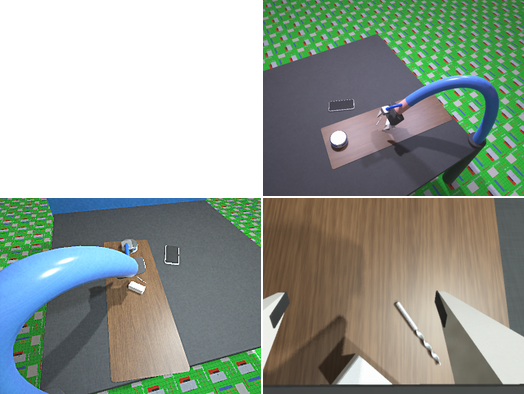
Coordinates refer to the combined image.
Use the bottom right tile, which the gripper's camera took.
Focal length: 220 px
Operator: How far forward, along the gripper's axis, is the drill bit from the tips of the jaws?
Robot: About 4.2 centimetres
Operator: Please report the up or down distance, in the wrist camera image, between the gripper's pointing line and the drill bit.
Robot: 6.3 centimetres down
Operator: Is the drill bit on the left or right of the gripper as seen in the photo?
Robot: Right
